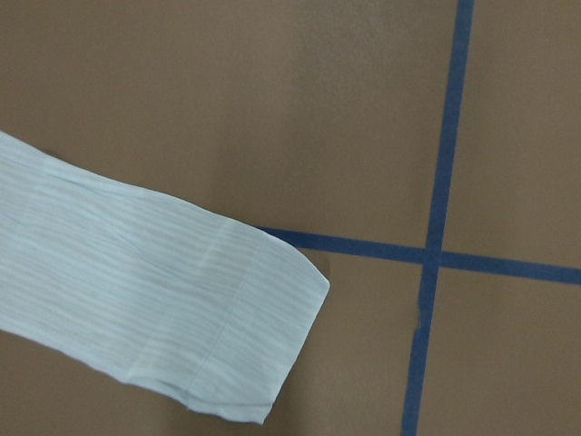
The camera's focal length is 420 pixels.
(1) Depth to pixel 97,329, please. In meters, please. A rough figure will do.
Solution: 0.25
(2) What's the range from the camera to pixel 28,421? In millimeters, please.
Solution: 258
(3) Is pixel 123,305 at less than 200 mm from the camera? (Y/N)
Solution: N
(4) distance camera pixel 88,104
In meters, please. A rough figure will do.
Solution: 0.26
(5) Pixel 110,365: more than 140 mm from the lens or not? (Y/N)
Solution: Y
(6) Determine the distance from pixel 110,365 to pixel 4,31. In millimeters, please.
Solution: 216
